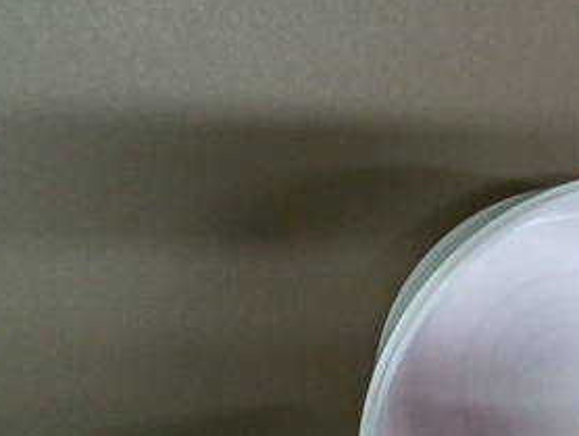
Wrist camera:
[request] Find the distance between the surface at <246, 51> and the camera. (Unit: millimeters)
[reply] Around 191 millimeters.
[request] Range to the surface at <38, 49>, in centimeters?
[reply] Around 18.8 centimeters.
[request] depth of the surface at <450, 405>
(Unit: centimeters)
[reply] Around 20.6 centimeters.
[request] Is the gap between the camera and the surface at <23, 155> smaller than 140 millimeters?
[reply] No.
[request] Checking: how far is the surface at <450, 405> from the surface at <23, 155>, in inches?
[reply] Around 4.7 inches.
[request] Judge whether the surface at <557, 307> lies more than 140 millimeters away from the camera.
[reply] Yes.
